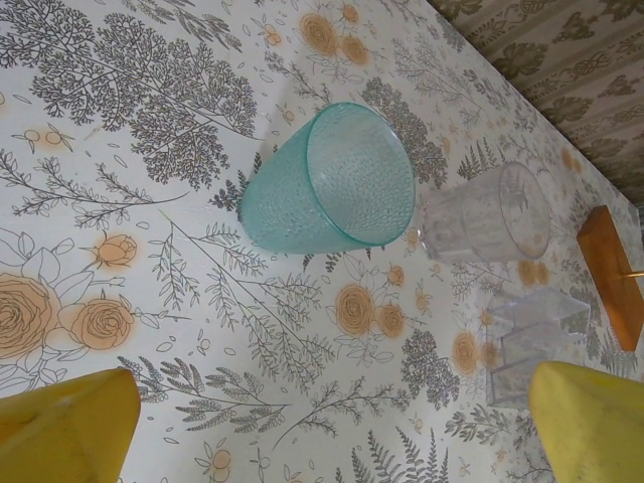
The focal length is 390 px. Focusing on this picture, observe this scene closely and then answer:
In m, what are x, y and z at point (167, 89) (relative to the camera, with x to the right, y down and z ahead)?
(-0.101, -0.098, 0.249)

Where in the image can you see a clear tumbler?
[488, 212]

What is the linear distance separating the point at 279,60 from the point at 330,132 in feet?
0.380

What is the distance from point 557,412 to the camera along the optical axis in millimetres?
83

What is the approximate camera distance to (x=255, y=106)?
28.7 centimetres

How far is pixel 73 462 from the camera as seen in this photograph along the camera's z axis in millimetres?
73

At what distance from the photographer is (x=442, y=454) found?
13.39 inches

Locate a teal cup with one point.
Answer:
(333, 182)

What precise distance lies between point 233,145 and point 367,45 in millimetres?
195

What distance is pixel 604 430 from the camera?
0.229 feet

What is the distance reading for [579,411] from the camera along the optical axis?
0.251ft

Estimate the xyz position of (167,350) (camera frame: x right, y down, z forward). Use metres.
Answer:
(-0.090, 0.062, 0.222)

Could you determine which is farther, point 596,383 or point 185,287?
point 185,287

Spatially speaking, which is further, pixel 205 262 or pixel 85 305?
pixel 205 262

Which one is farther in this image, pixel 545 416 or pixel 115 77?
pixel 115 77

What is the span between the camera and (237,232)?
261 mm

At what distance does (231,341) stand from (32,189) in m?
0.136

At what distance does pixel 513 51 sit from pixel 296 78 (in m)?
0.373

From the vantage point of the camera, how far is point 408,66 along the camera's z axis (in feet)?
1.356
